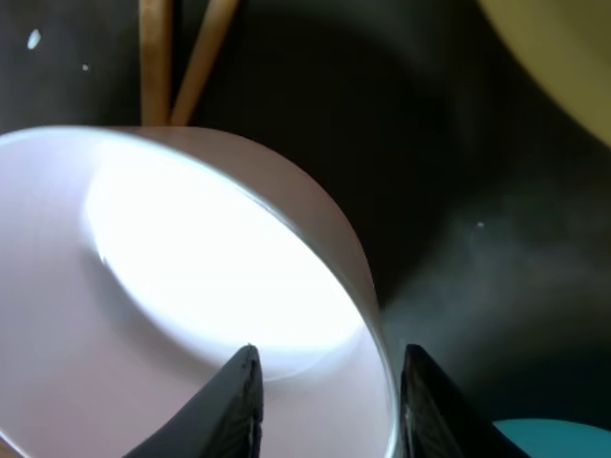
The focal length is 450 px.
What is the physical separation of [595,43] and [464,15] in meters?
0.028

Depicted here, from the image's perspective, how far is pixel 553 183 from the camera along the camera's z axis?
107 millimetres

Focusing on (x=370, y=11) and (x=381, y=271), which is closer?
(x=370, y=11)

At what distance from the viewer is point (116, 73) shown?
0.124 metres

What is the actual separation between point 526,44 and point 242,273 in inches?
3.54

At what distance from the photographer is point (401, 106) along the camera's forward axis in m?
0.109

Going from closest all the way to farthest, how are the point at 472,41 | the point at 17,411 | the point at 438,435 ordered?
the point at 438,435
the point at 472,41
the point at 17,411

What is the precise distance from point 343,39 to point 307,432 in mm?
108

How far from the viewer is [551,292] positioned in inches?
4.71

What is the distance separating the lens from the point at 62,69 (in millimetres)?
128

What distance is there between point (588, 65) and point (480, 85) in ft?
0.072

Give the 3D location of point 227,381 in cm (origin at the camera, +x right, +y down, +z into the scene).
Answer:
(-1.3, 2.6, 7.6)

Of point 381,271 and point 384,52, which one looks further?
point 381,271

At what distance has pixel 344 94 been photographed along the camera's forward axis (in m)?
0.111

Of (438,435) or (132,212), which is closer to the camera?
(438,435)

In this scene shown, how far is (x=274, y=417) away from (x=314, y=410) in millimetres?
16

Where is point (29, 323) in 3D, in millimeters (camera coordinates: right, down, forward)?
(-75, 26, 126)

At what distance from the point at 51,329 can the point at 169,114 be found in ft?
0.229

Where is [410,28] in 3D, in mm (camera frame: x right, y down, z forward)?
(24, -46, 101)

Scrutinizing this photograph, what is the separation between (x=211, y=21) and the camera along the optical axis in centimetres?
10.8

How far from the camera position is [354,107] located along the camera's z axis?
11.2cm

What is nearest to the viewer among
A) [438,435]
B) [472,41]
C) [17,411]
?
[438,435]

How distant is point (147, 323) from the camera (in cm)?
14.6
